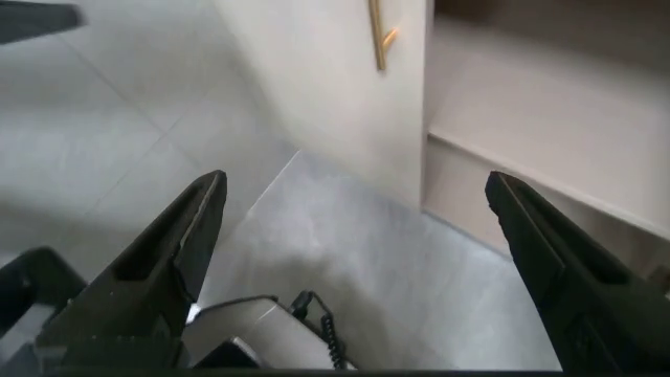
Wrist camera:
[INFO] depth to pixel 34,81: 0.49 m
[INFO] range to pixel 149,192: 0.73 m
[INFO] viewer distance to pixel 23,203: 0.56 m
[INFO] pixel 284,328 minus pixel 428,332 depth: -0.14 m
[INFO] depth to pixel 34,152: 0.54 m
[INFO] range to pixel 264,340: 0.65 m
